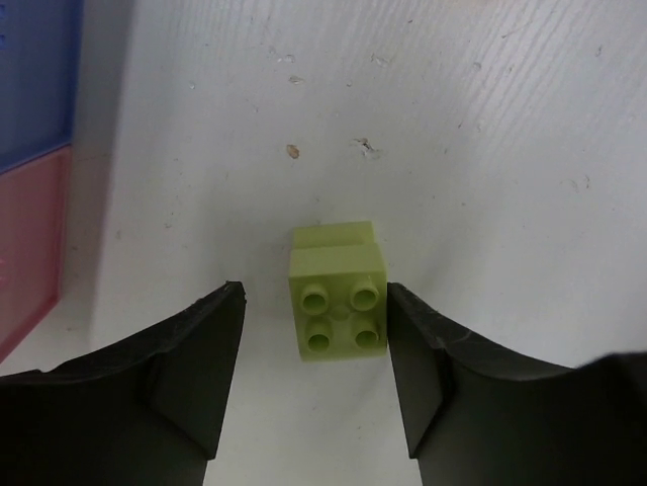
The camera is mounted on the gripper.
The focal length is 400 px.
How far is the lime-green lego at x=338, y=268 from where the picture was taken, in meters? ~0.129 m
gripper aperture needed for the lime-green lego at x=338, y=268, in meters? ~0.031 m
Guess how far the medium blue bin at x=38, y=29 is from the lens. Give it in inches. ~4.2 in
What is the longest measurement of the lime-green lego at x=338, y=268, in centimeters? ~5.0 cm
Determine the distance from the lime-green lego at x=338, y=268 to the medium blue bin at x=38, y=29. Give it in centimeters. ~10.8 cm
